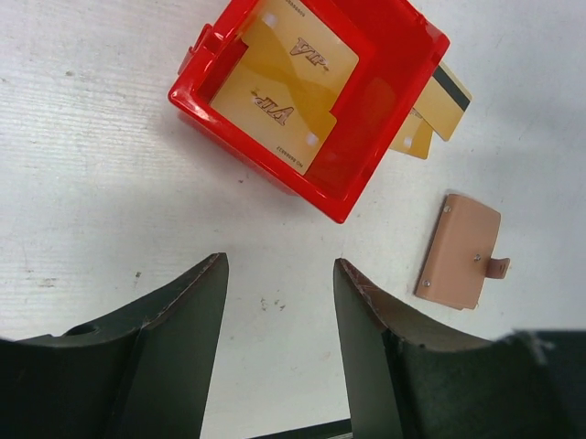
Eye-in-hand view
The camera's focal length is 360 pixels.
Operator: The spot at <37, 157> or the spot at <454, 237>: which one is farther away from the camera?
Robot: That's the spot at <454, 237>.
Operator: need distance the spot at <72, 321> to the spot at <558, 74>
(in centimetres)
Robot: Roughly 52.0 centimeters in a straight line.
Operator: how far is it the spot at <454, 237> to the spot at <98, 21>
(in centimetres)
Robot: It comes to 33.2 centimeters.
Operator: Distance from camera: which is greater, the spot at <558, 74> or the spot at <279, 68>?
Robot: The spot at <558, 74>, by depth.
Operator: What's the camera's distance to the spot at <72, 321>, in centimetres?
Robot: The depth is 23.5 centimeters.
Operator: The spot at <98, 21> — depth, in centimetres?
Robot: That's 21.9 centimeters.
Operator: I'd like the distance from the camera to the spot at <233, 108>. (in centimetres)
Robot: Estimated at 25.0 centimeters.
